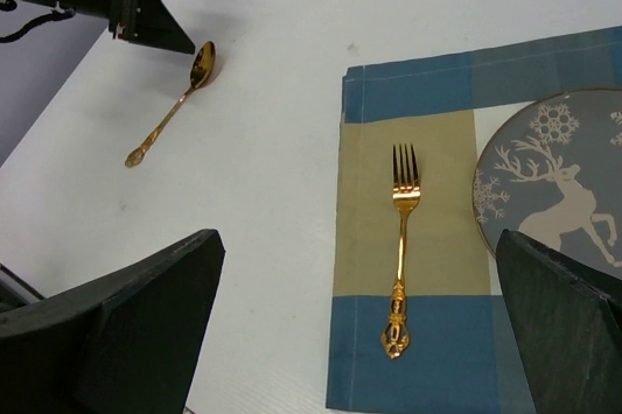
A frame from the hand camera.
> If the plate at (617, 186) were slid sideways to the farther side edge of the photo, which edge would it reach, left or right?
left
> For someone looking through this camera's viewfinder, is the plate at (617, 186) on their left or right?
right
